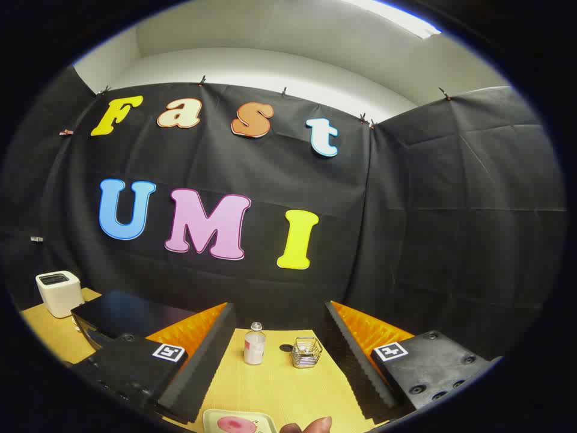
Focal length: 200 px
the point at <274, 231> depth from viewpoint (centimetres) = 87.3
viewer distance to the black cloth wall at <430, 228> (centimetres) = 69.5
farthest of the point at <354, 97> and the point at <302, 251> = point at <354, 97>
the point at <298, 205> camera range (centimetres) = 91.6
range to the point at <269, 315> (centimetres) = 82.9
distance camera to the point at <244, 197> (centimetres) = 84.8
